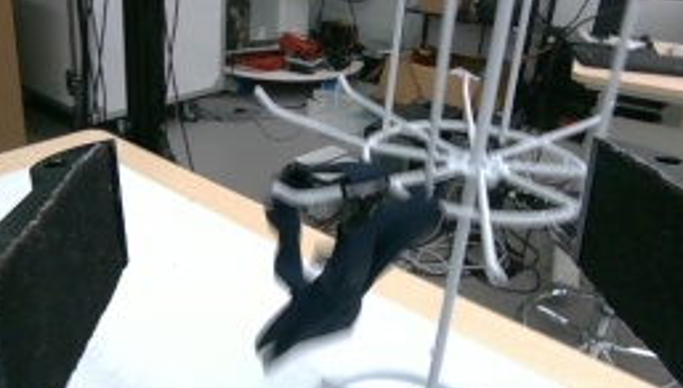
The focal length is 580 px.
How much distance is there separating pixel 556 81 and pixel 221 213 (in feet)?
8.15

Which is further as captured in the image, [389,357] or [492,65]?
[389,357]

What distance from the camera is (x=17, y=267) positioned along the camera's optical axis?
2.55 inches

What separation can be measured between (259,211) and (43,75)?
6.751 feet

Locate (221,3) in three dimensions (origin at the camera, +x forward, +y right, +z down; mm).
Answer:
(2614, -564, -893)

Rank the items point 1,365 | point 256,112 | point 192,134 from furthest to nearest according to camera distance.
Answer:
point 256,112
point 192,134
point 1,365

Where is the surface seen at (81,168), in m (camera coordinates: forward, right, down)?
(0.081, -0.038, -0.004)

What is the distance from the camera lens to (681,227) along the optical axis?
0.278ft

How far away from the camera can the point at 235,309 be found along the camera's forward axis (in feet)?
1.55

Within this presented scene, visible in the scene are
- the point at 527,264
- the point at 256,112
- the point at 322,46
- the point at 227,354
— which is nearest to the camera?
the point at 227,354

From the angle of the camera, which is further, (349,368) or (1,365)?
(349,368)

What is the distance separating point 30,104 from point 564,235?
225.6cm

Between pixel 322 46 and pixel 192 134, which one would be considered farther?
pixel 322 46

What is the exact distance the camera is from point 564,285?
161.7cm

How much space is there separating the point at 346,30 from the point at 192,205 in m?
2.96

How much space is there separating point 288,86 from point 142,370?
291.4 cm

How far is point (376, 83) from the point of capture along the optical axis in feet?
11.12

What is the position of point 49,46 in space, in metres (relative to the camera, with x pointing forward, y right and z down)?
(2.199, -1.186, -0.596)

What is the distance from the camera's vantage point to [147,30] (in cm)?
140.8

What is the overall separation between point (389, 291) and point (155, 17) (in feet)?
3.76

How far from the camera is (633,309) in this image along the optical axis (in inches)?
3.81

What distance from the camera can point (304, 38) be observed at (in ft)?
10.28

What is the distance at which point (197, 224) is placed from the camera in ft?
1.90
